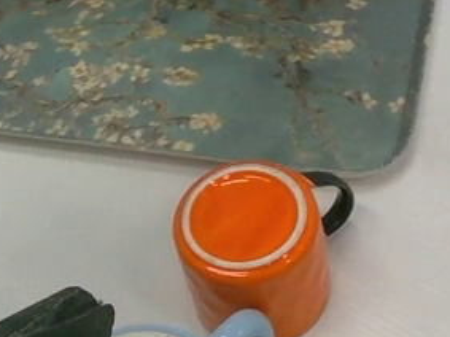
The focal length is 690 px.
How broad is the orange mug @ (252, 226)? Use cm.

Roughly 9.0 cm.

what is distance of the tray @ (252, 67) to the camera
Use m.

Roughly 0.548 m.

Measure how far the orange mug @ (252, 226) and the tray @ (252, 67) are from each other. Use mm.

Roughly 214 mm.

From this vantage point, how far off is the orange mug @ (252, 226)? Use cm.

Roughly 37.6 cm.

